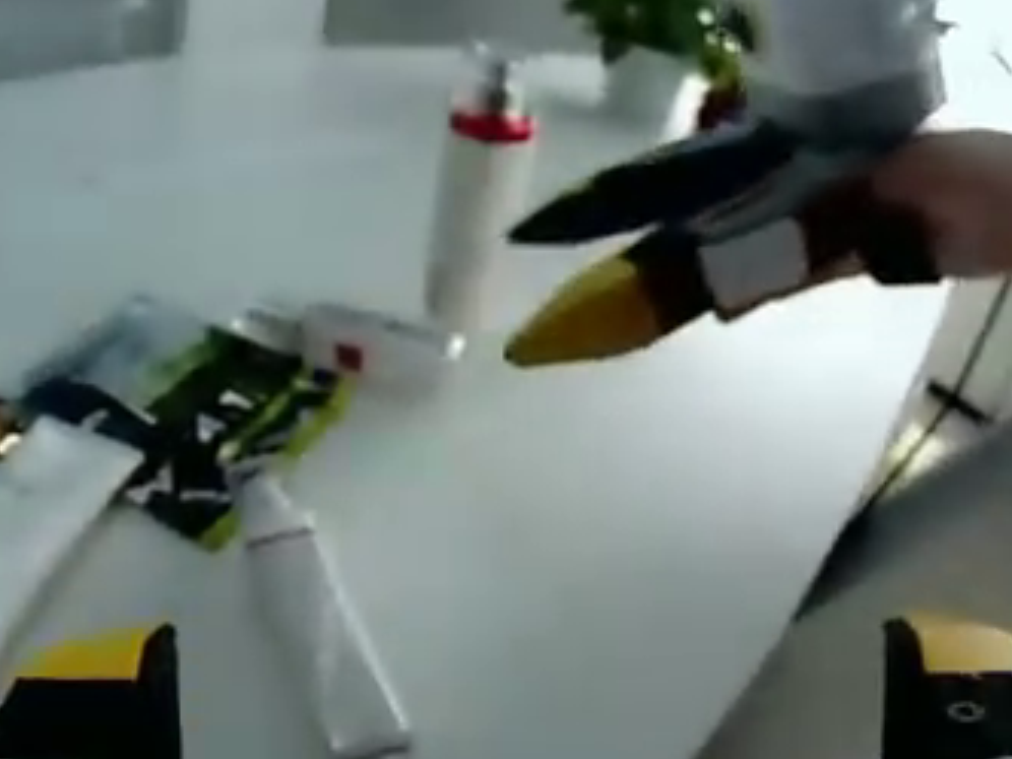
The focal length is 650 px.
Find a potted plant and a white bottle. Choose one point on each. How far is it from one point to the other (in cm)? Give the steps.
Potted plant: at (653, 7), depth: about 92.3 cm
White bottle: at (492, 135), depth: about 30.5 cm
Gap in the image plane: about 51.5 cm
Depth gap = 92.3 - 30.5 = 61.8 cm
Straight-line distance = sqrt(gap in the image plane^2 + depth gap^2) = sqrt(51.5^2 + 61.8^2) = 80.4 cm
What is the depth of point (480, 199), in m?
0.32
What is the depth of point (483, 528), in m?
0.26
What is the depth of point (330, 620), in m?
0.18
